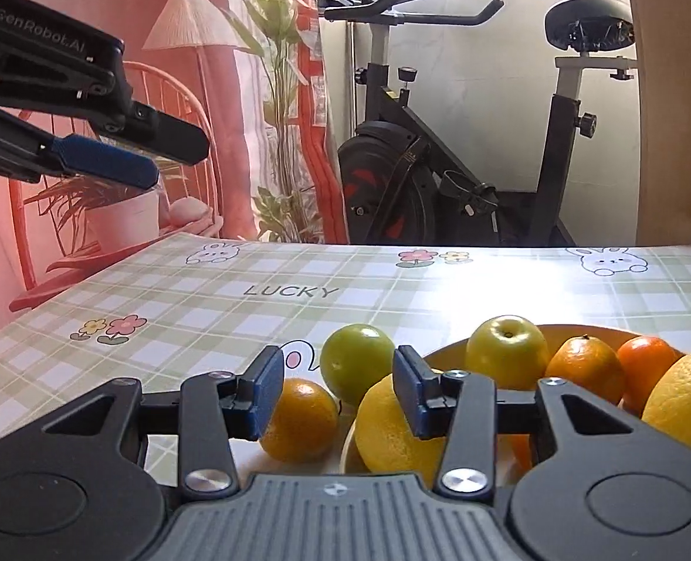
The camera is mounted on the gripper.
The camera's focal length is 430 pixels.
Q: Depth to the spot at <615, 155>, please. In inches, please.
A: 41 in
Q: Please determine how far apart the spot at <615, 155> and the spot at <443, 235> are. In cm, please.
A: 57 cm
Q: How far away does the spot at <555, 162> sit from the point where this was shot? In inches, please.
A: 34 in
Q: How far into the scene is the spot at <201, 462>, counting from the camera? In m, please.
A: 0.06 m
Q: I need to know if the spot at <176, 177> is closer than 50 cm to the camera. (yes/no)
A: No
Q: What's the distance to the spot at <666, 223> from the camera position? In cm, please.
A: 47 cm
